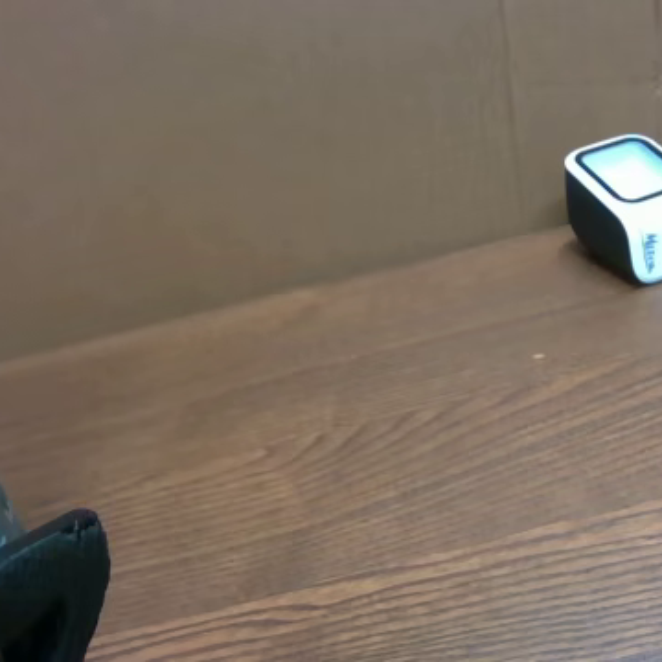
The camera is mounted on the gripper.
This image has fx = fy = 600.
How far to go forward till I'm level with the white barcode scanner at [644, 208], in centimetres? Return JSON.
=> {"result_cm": 39.3}
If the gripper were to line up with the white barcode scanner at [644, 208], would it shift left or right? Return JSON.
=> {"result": "right"}
